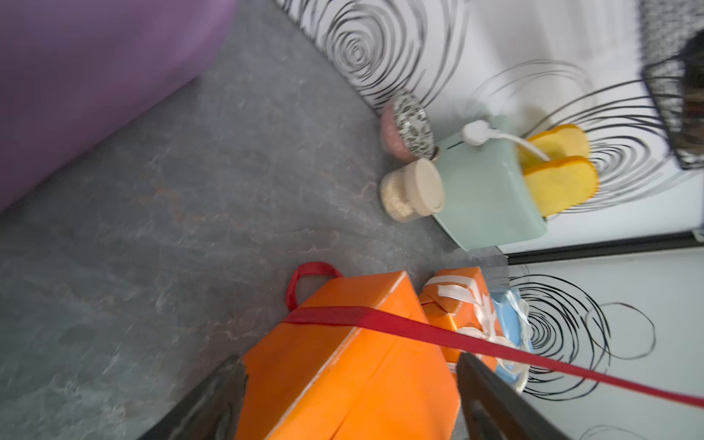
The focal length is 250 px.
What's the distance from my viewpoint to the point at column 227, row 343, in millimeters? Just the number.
211
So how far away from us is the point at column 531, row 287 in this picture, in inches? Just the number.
29.8
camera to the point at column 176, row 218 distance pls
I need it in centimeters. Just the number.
20.4
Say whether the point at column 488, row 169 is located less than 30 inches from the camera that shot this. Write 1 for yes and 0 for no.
1
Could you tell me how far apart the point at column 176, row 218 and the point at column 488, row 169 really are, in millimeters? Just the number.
399
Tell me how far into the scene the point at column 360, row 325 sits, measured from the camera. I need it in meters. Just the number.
0.172
